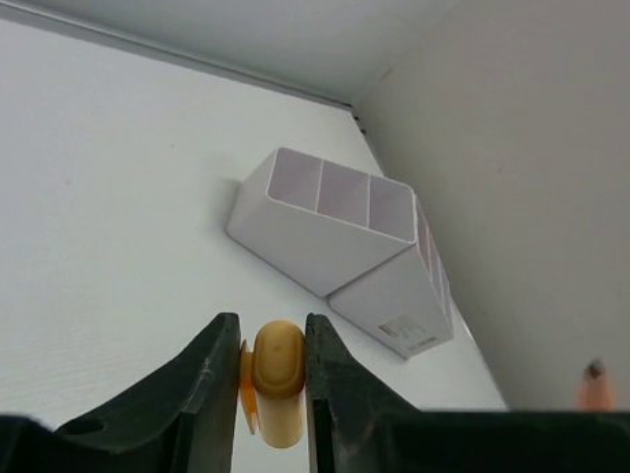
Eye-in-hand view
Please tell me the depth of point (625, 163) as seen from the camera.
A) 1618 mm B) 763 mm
B
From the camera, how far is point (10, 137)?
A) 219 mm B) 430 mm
B
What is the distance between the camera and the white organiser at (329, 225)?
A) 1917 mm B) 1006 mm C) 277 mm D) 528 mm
D
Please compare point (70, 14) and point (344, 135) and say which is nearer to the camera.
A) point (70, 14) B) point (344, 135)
A
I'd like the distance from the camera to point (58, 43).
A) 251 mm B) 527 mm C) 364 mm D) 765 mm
B
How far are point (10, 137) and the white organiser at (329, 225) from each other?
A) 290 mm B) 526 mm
A
